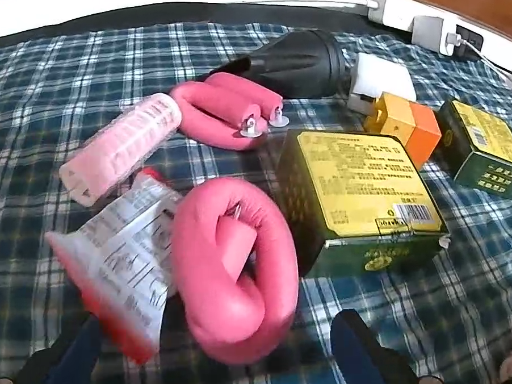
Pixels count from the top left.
To reach where the pink hair roller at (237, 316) sits, must the knotted pink foam curler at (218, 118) move closer to the camera or farther from the camera? Closer.
quick one: in the image, would the knotted pink foam curler go down or up to get to the pink hair roller? Down.
